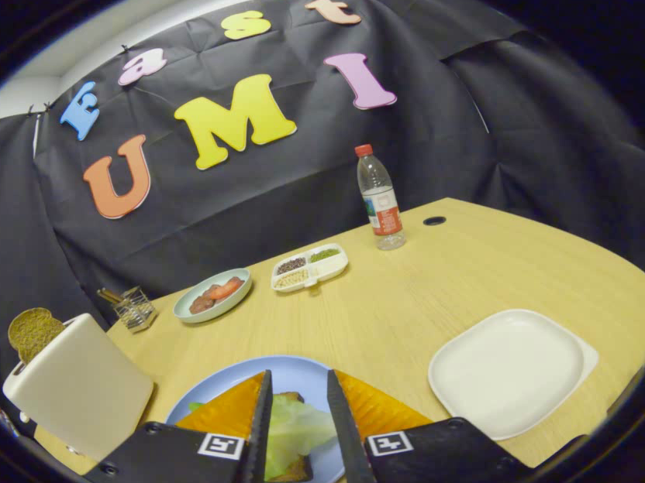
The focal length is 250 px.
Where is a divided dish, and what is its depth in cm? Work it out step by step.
Position in the image: (310, 267)
Opposite edges: (270, 282), (347, 254)
Apparent size = sqrt((347 - 270)^2 + (282 - 254)^2) = 82 px
Real size: about 17.0 cm
Distance = focal length * real size / apparent size = 250 * 17.0 / 82 = 51.8 cm
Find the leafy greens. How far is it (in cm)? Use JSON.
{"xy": [294, 432], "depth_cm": 14.5}
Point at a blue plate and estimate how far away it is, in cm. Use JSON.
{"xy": [298, 370], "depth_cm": 23.4}
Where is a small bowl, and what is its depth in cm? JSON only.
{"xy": [213, 295], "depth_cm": 54.2}
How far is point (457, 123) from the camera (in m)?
0.667
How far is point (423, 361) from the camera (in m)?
0.208
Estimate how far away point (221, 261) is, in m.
0.832
